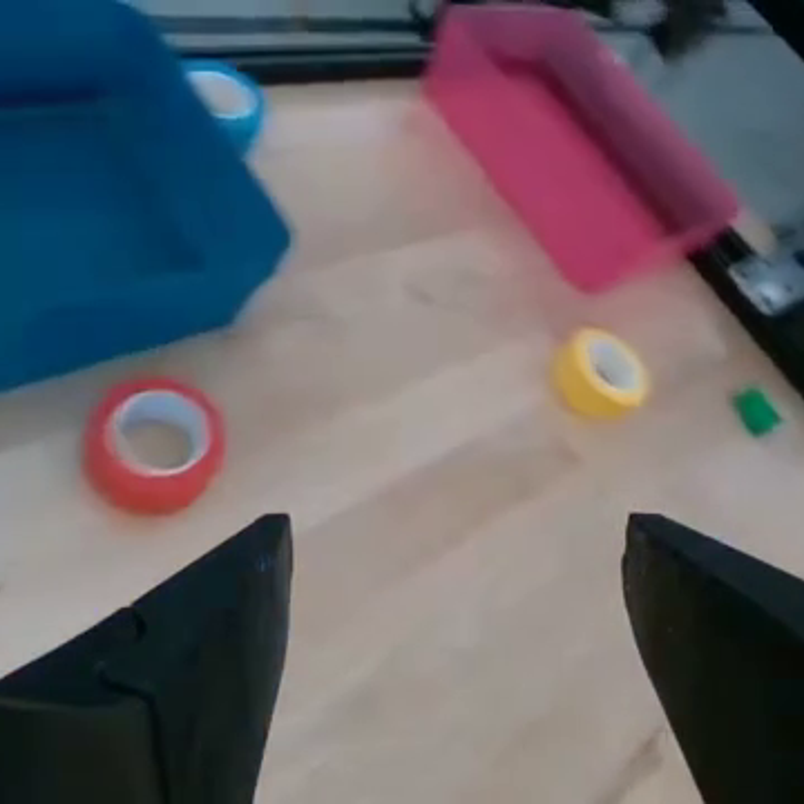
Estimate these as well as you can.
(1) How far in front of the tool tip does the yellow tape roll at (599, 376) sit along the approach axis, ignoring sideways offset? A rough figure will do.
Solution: About 0.37 metres.
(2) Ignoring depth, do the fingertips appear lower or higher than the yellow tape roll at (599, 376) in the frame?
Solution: Lower.
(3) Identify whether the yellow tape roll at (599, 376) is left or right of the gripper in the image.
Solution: Right.
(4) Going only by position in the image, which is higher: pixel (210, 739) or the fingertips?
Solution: The fingertips.
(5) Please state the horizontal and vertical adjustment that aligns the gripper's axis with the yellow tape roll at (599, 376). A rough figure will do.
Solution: 0.13 metres to the right, 0.09 metres down.
